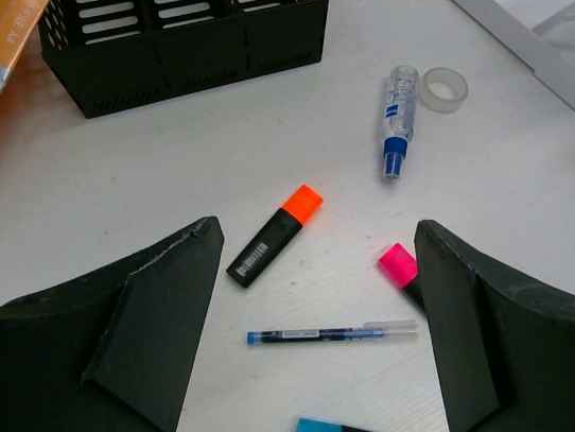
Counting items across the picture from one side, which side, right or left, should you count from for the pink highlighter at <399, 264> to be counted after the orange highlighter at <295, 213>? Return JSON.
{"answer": "left"}

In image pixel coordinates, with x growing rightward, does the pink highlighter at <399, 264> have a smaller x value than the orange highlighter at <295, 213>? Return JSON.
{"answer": "no"}

